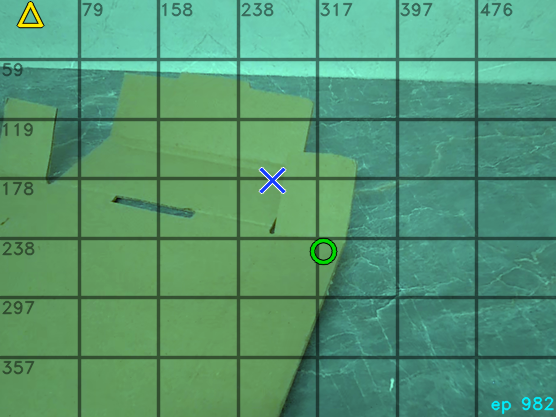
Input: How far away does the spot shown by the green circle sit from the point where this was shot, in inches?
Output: 9.1in
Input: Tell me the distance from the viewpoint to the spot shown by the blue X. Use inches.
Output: 11.6in
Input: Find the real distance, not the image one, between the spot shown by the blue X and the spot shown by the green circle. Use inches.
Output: 3.2in
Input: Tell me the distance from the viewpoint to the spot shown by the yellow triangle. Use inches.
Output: 18.1in
